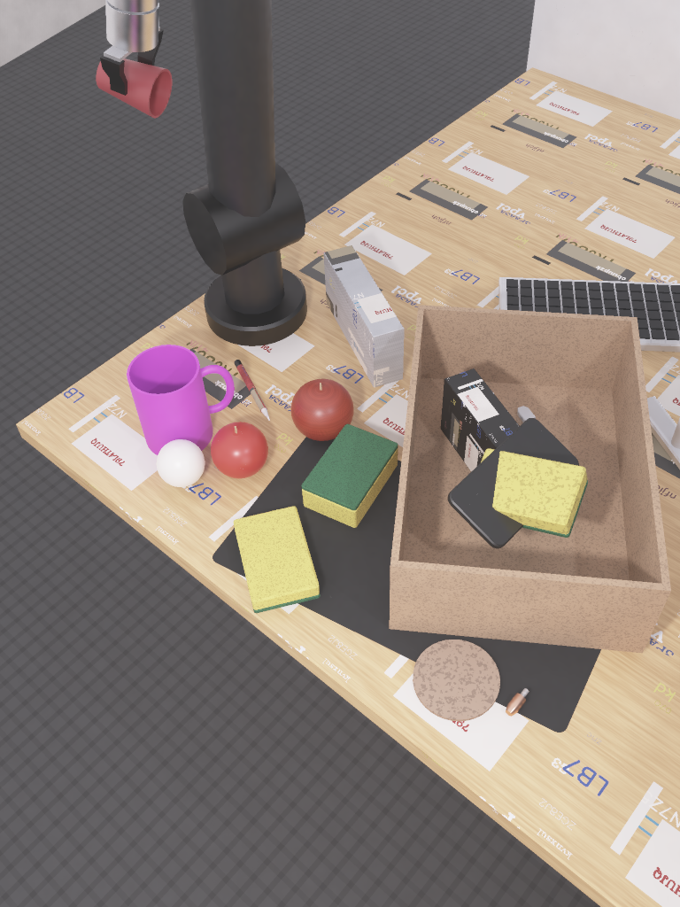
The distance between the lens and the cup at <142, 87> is 1.242 metres.
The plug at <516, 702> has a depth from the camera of 0.885 metres.
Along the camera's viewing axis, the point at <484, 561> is 1.003 metres out.
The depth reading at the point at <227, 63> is 0.942 metres.
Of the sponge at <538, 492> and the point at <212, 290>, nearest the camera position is the sponge at <538, 492>.
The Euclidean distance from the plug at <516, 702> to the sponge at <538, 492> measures 0.208 metres.
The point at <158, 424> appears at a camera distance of 1.071 metres.
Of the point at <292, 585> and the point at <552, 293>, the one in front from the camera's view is the point at <292, 585>.
